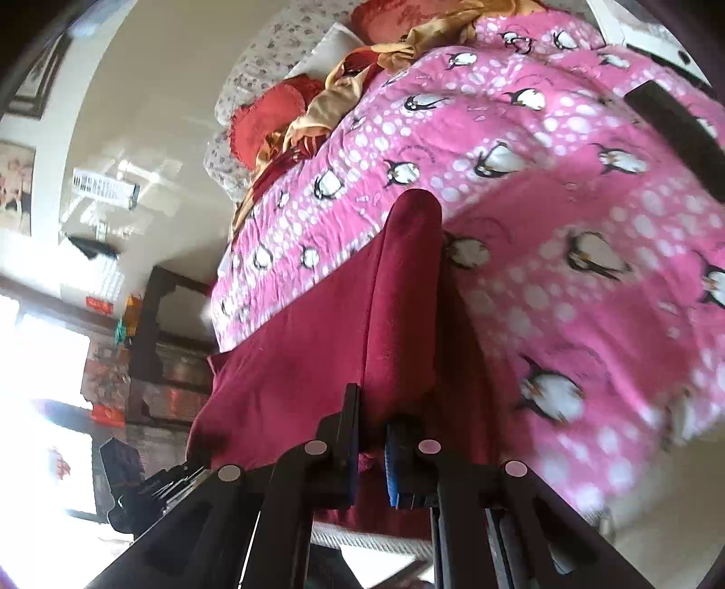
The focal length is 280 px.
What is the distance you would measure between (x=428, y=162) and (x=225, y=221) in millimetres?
1515

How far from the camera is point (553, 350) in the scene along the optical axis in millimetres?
158

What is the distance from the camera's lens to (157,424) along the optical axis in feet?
5.448

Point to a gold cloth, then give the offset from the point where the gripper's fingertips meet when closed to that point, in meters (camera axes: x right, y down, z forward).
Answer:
[335,91], offset (-0.057, -0.484, 0.276)

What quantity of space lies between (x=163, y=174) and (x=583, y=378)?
5.576 ft

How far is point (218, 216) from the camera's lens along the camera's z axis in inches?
54.48

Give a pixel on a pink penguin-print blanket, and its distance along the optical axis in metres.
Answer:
(567,227), 0.165 metres

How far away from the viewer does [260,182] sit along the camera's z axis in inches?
19.81

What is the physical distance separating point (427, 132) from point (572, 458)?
34.6 cm

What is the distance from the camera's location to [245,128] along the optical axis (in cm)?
71.6

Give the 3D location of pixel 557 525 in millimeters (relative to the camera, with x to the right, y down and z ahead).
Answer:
(49, 51, 43)

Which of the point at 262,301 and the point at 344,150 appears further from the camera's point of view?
the point at 262,301

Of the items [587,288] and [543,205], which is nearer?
[587,288]

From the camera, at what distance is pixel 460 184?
24.6 cm

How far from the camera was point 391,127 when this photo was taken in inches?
11.59

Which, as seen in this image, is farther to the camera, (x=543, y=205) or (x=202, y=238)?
(x=202, y=238)

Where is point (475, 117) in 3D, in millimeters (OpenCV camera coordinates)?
(123, -227, 231)

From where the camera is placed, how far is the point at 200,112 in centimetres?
83.0

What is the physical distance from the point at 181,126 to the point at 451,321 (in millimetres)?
1451
